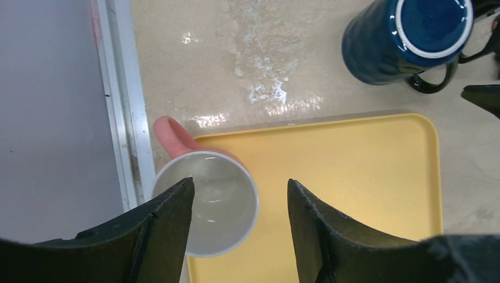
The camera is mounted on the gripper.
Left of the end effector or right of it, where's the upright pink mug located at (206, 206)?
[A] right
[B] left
B
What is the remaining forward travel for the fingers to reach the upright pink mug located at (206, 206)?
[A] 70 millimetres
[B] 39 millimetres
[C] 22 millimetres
C
